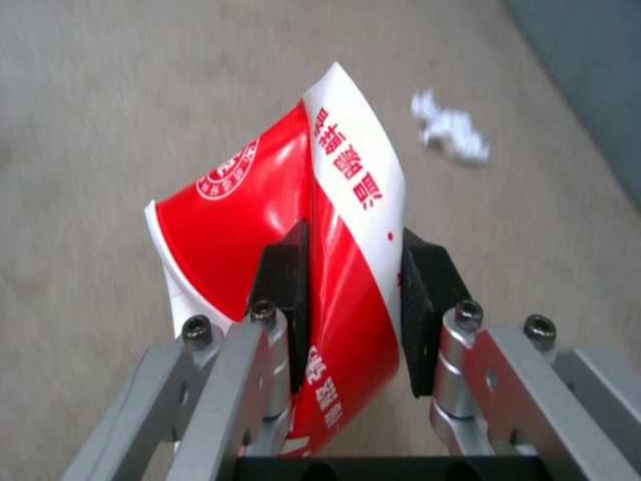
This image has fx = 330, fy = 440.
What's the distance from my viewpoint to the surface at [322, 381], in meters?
Depth: 0.097 m.
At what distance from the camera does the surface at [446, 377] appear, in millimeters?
Roughly 82 mm.
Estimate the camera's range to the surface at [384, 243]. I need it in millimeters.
I'd say 103 mm.
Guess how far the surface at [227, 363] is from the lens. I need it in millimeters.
Depth: 66 mm.
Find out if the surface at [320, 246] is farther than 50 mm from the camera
yes
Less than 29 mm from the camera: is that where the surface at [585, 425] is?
no
